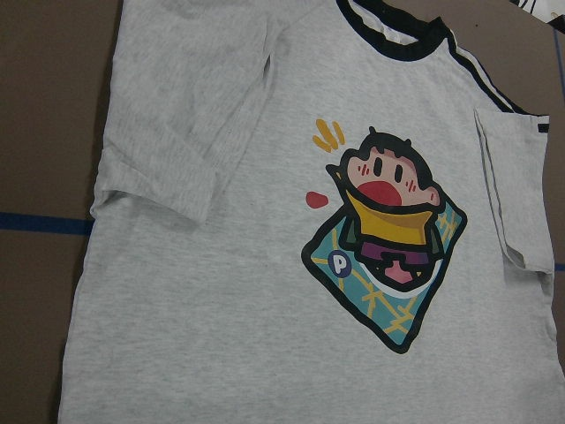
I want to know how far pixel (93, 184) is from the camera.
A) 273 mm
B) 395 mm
A
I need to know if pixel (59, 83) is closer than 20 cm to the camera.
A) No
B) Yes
A
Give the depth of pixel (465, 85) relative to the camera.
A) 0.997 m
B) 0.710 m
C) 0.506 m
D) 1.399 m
C
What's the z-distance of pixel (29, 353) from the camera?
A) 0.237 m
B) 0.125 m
A
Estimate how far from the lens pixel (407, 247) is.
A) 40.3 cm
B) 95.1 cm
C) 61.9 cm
A
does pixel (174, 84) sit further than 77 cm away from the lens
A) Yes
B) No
B
